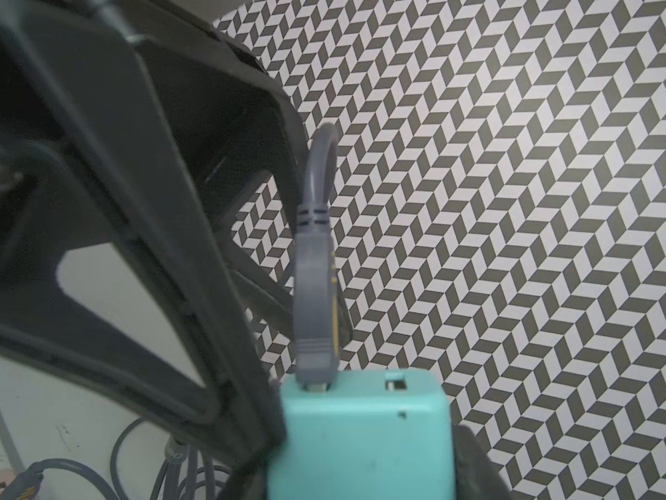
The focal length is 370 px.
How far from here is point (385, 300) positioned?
1.785 feet

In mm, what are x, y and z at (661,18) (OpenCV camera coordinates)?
(394, -260, 431)

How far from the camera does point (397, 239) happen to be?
54.3 cm

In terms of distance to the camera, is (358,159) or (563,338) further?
(358,159)

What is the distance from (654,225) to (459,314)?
0.242 meters

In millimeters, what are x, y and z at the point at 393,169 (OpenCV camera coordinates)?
(92, -113, 549)

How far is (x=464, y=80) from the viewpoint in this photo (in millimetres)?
514

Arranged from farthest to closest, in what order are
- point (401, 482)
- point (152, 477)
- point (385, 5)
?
point (385, 5) → point (152, 477) → point (401, 482)

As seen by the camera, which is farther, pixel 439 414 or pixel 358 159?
pixel 358 159

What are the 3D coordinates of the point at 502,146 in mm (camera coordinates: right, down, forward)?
(230, -131, 493)

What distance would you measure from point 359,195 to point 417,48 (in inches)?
8.74

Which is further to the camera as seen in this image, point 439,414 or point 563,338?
point 563,338

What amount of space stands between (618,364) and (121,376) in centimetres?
53.1

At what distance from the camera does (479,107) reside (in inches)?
19.89

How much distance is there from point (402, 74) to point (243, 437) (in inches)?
22.20

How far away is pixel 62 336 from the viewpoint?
7.9cm

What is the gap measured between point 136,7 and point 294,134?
5.6 cm

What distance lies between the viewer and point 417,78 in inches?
21.27

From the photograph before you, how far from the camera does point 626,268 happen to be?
1.432 ft

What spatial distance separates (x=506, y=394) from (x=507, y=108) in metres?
0.352

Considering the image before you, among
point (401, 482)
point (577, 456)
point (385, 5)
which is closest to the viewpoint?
point (401, 482)

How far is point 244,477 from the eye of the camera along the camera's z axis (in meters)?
0.077

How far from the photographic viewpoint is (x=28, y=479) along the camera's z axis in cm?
27.6
